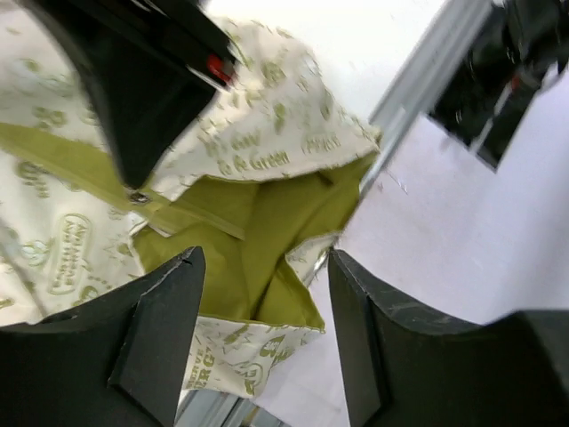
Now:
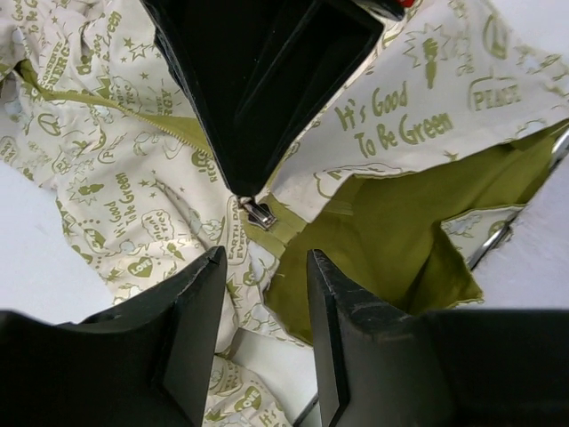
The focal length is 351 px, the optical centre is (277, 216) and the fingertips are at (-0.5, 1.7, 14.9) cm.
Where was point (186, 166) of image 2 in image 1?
[6, 177]
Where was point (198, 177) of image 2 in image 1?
[23, 190]
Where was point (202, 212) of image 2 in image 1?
[23, 231]
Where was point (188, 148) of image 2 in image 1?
[11, 157]
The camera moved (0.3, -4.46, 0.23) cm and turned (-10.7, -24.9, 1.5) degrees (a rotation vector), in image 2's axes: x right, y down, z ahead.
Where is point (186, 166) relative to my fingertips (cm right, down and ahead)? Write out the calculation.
Same point in image 1: (6, 177)
Lens distortion: small
Without the rotation = (6, 177) rotated by (10.7, 24.9, -1.5) degrees = (191, 126)
Parallax in y = 126 − 166 = -40 px
Pixels from centre = 126 − 216 = -90 px
Depth = (focal length × move down − pixels from centre × move ahead) / parallax = (351 × (-4.46) − (-90) × 0.23) / (-40) = (-1565.46 − (-20.7)) / (-40) = -1544.76 / (-40) = 38.6 cm
Right of the camera ≈ -10.1 cm
Down from the camera ≈ -5.6 cm
From the fingertips = (right, down, depth) − fingertips = (-10.1, -5.6, 38.6) − (-0.5, 1.7, 14.9) = (-9.6, -7.3, 23.7) cm
Between the fingers? no
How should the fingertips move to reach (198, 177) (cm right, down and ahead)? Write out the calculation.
Same point in image 1: (23, 190)
Lens distortion: small
Without the rotation = (23, 190) rotated by (10.7, 24.9, -1.5) degrees = (204, 136)
Parallax in y = 136 − 177 = -41 px
Pixels from centre = 136 − 216 = -80 px
Depth = (focal length × move down − pixels from centre × move ahead) / parallax = (351 × (-4.46) − (-80) × 0.23) / (-41) = (-1565.46 − (-18.4)) / (-41) = -1547.06 / (-41) = 37.7 cm
Right of the camera = (x − centre x) × depth / focal length = (198 − 277) × 37.7 / 351 = -8.5 cm
Down from the camera = (y − centre y) × depth / focal length = (177 − 216) × 37.7 / 351 = -4.2 cm
From the fingertips = (right, down, depth) − fingertips = (-8.5, -4.2, 37.7) − (-0.5, 1.7, 14.9) = (-8.0, -5.9, 22.8) cm
Between the fingers? no
